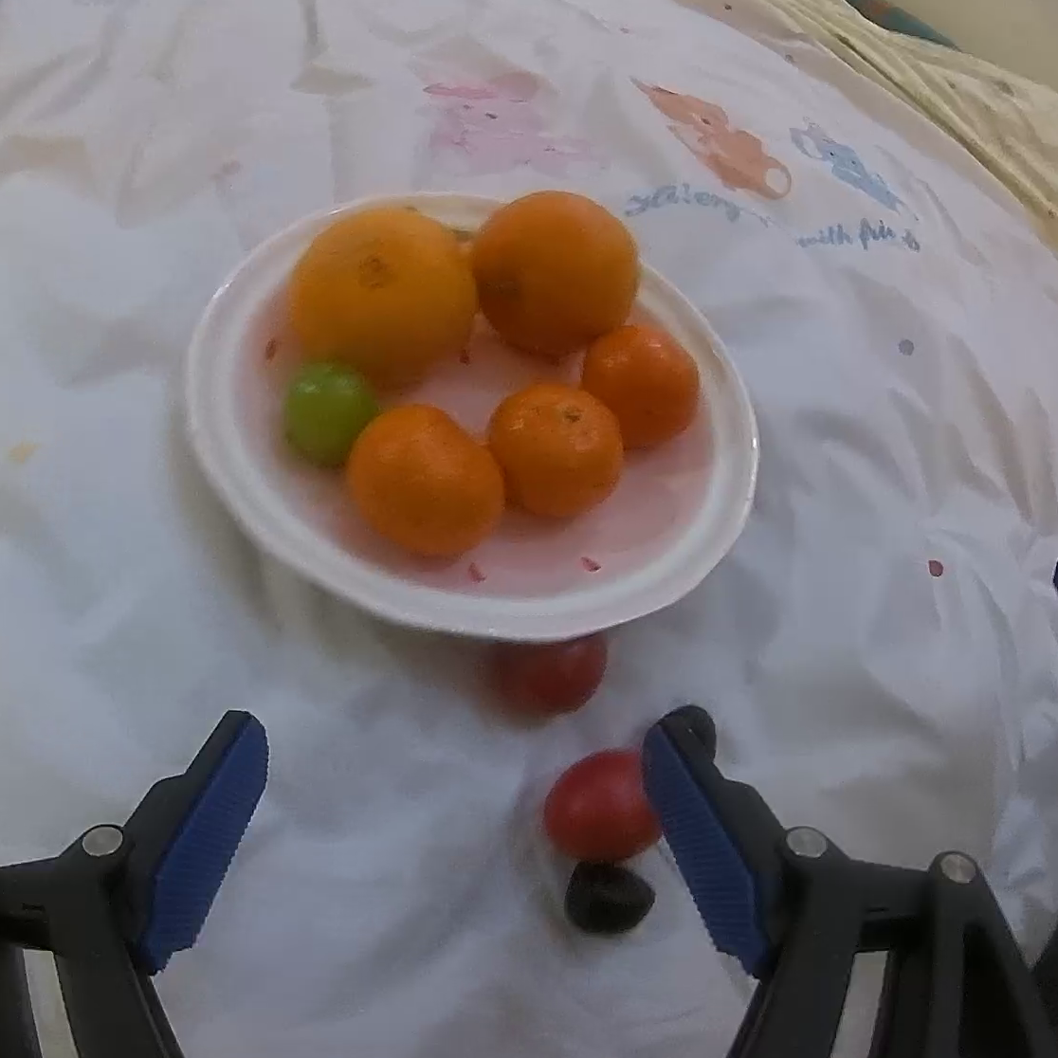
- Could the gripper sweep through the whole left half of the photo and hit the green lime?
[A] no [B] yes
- B
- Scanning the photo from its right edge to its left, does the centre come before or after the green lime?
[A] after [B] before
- B
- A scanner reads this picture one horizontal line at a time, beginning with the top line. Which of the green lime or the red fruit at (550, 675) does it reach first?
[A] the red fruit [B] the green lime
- B
